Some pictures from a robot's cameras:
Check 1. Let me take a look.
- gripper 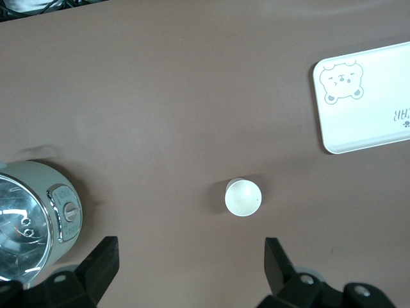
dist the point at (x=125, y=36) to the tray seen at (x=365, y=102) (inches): 23
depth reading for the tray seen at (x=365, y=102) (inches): 23
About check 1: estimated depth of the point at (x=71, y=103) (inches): 23
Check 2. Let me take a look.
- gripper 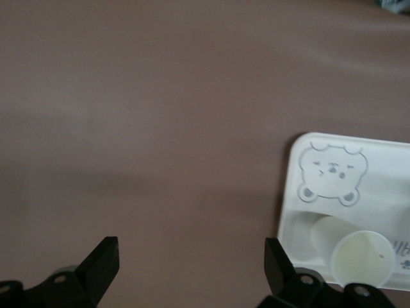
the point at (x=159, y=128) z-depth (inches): 14
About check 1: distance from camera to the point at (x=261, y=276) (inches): 25
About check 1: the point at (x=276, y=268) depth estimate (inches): 5
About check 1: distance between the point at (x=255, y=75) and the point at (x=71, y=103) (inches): 17
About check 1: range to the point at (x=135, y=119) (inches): 23
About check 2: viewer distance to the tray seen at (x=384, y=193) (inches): 15
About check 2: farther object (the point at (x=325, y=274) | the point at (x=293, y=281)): point at (x=325, y=274)
